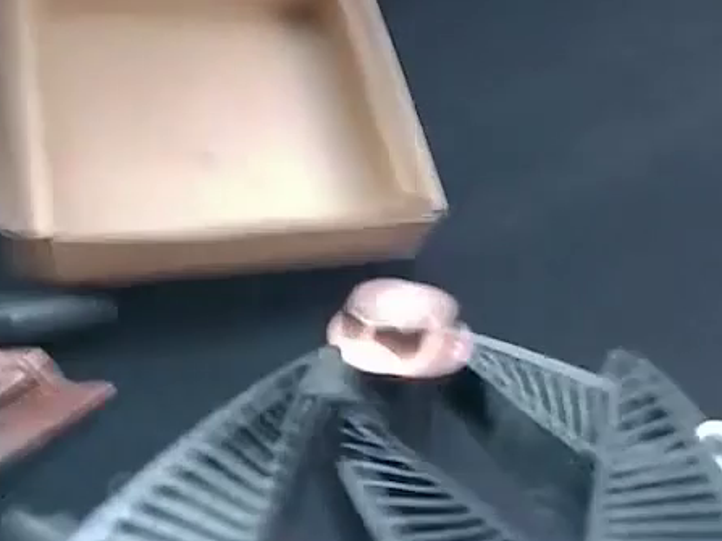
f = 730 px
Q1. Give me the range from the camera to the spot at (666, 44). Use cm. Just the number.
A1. 41.8

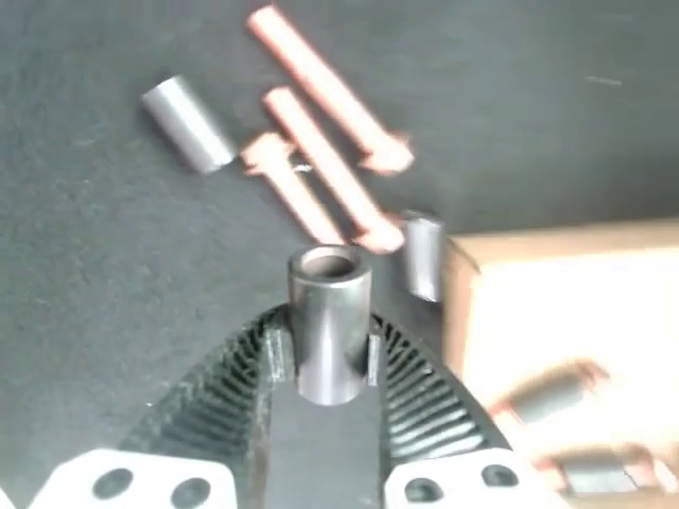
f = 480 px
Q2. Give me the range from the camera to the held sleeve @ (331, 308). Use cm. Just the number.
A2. 10.9

